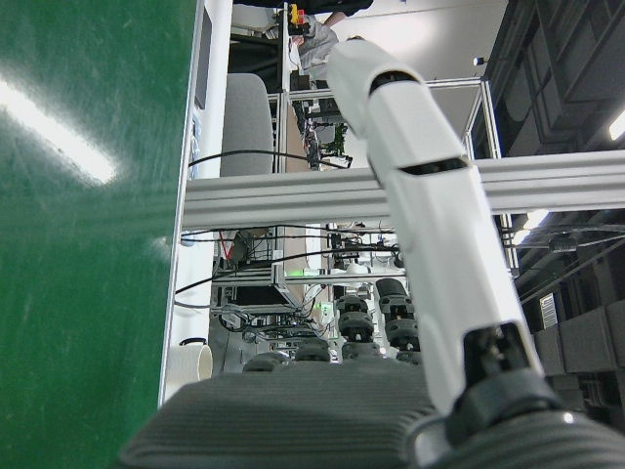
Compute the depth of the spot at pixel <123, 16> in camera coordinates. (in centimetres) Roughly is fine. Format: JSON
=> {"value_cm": 31}
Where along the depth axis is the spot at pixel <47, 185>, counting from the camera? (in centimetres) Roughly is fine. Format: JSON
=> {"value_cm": 23}
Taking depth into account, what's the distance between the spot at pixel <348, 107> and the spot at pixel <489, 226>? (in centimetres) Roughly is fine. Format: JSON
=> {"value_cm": 6}
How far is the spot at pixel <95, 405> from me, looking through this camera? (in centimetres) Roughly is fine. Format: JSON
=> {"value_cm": 26}
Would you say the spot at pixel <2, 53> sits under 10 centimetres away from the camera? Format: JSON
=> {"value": false}
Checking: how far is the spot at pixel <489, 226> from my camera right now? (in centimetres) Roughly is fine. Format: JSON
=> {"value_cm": 8}
